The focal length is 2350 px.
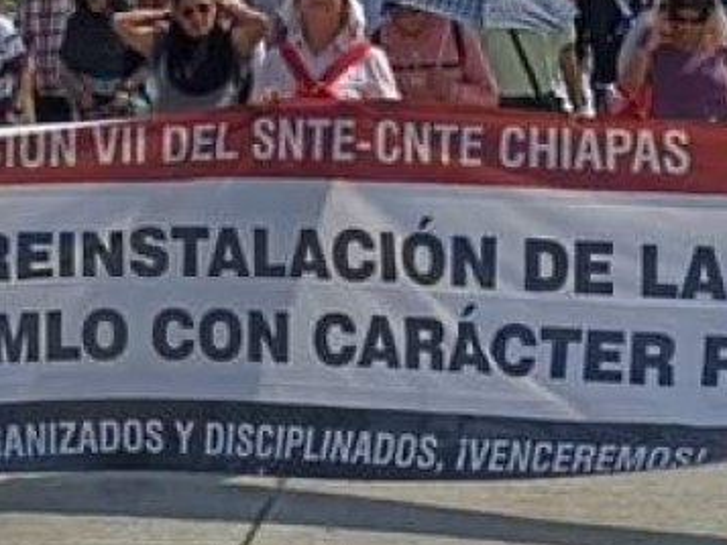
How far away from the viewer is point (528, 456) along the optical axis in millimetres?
6783

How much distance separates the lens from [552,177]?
6.86 meters

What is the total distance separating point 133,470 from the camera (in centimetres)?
696

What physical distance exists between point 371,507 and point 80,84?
5.14 m

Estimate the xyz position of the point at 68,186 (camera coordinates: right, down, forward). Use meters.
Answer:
(-0.88, -0.26, 7.02)

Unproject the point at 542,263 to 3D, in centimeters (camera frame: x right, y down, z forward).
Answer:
(52, -3, 684)

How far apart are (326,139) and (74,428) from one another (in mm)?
1134

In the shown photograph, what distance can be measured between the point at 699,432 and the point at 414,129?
1207 mm

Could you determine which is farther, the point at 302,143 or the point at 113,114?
the point at 113,114

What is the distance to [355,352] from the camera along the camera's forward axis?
687cm

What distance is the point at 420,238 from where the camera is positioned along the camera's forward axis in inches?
271

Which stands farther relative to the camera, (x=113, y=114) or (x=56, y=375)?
(x=113, y=114)

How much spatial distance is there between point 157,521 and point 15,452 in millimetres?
471

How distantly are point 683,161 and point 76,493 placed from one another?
2.17 meters

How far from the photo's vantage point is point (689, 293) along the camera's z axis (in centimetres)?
680

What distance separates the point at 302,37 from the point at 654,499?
1929 mm

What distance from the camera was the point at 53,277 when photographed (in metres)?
7.01

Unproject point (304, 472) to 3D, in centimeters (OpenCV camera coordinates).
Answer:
(-17, 59, 690)

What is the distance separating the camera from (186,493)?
7312 millimetres

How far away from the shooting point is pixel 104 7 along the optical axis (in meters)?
11.9

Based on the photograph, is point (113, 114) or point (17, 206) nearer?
point (17, 206)
